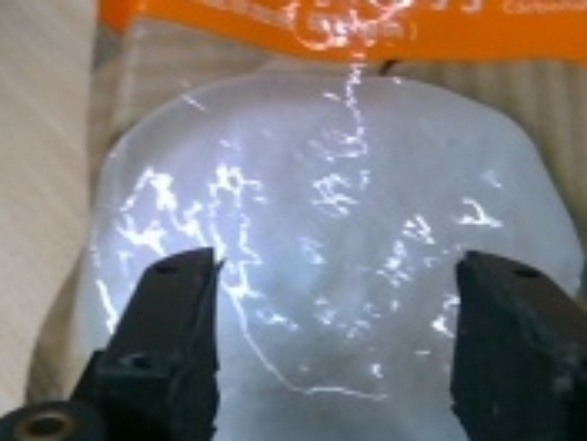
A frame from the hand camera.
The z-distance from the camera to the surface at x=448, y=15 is 16.0 cm.
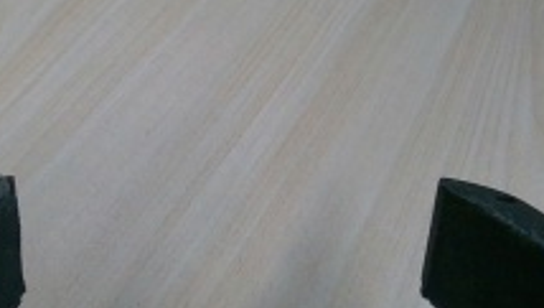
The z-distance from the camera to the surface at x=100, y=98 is 16.0 cm.
